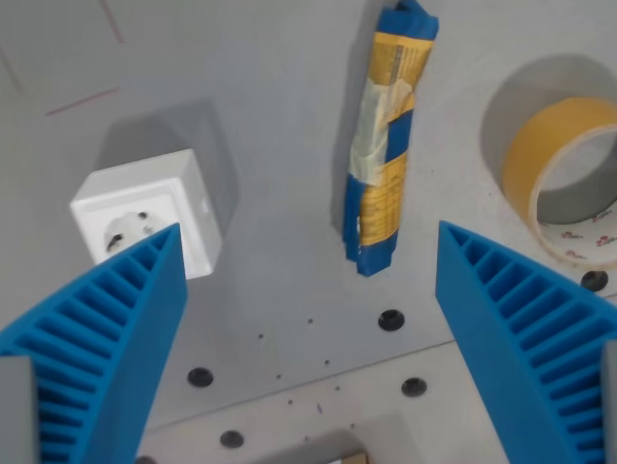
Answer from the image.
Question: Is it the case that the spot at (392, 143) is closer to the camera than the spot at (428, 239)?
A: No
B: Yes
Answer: B

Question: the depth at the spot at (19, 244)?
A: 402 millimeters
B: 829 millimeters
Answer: A

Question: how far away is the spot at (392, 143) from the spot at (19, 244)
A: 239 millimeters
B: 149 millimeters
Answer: A

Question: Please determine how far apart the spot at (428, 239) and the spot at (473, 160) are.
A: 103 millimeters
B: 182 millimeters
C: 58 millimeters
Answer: C

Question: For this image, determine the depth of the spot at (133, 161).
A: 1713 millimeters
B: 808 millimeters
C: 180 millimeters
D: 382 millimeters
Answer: D

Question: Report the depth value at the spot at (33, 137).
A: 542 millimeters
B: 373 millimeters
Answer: B

